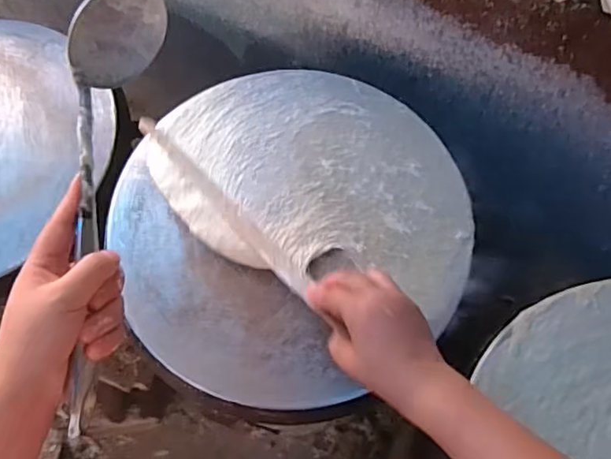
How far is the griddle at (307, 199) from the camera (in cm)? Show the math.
Edge pixels: (105, 238), (475, 238)
Physical size ≈ 38.2 cm
Size in the image = 475 − 105 = 370 px
Focal length ≈ 550 px
Distance = focal length × physical size / size in the image = 550 × 38.2 / 370 = 56.8 cm
